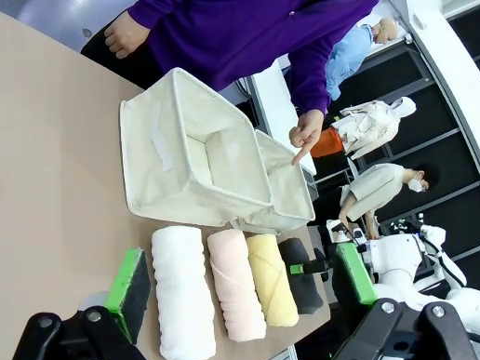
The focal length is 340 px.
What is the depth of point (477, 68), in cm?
361.0
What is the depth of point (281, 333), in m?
0.76
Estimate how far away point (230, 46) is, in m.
0.69
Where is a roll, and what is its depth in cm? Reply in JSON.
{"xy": [228, 246], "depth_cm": 62.0}
